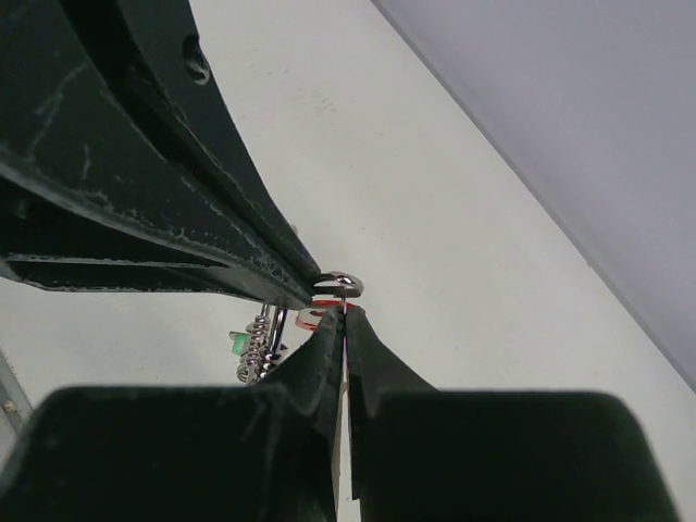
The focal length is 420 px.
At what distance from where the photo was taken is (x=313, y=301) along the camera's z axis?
148 mm

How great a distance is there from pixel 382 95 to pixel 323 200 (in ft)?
0.755

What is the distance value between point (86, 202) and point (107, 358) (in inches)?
16.04

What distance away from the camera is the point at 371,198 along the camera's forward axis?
0.584 meters

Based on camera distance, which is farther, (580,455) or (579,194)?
(579,194)

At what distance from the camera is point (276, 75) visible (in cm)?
61.7

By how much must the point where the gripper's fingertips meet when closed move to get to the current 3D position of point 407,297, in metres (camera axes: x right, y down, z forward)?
(0.075, 0.025, 0.393)

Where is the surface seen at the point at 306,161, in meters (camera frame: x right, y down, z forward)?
(-0.059, -0.139, 0.574)

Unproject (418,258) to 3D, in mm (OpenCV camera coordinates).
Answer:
(92, -8, 570)

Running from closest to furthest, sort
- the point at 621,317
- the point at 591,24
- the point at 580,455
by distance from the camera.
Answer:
1. the point at 580,455
2. the point at 591,24
3. the point at 621,317

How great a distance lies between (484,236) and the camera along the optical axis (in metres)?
0.621

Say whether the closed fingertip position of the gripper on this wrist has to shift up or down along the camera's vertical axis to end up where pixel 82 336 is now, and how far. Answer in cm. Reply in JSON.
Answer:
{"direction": "down", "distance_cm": 5.3}

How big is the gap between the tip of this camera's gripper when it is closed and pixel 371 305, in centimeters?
37.5

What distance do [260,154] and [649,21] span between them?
49.7 centimetres

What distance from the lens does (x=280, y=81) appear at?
2.015 ft

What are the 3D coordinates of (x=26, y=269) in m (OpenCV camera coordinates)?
(-0.084, 0.001, 0.109)

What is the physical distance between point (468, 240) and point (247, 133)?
1.117ft

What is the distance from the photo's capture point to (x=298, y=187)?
1.819 feet

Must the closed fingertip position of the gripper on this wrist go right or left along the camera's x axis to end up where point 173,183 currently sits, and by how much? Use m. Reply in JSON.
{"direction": "left", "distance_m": 0.033}

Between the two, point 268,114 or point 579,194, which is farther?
point 579,194

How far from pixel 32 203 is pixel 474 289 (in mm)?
544

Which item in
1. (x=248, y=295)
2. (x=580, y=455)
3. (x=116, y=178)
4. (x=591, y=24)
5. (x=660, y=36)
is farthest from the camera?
(x=591, y=24)

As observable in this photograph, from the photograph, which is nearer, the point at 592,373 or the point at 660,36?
the point at 660,36

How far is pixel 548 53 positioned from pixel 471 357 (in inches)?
17.31

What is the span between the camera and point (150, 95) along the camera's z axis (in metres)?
0.076

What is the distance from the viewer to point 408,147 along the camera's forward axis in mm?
642

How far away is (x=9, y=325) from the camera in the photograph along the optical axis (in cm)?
39.3
